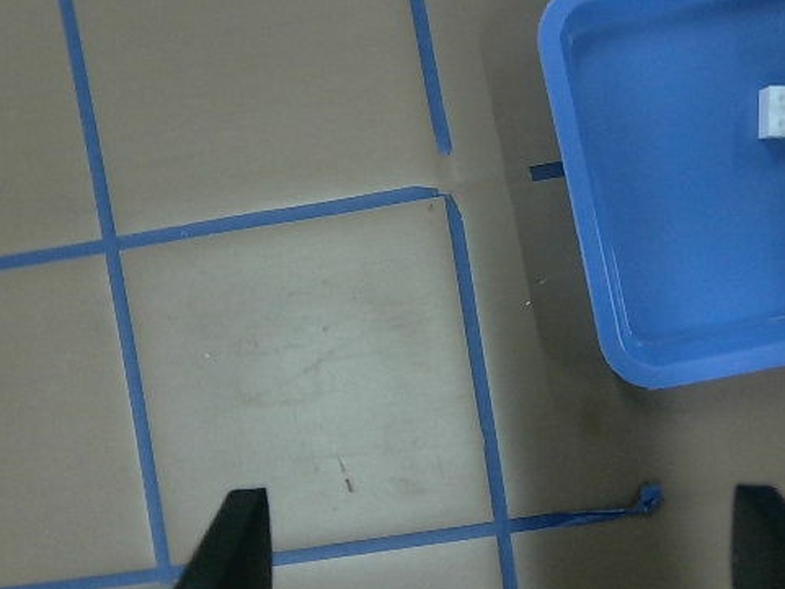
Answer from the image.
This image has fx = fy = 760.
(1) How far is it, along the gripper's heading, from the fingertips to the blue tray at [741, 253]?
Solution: 14.2 inches in the pointing direction.
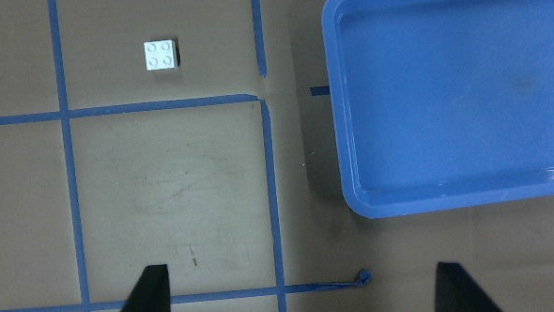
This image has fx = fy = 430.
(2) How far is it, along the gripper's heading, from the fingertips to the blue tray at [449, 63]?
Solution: 14.4 inches in the pointing direction.
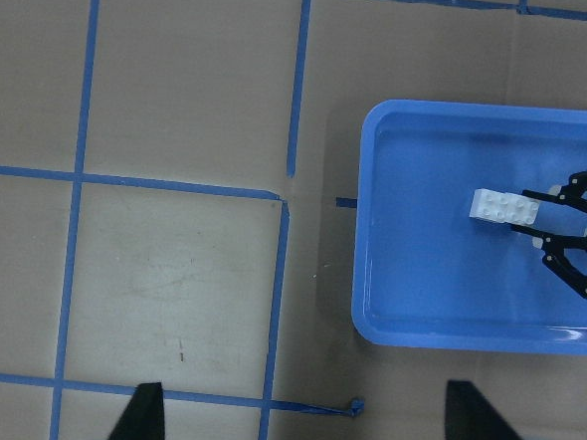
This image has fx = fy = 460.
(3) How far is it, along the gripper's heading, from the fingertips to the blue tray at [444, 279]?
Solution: 14.2 inches in the pointing direction.
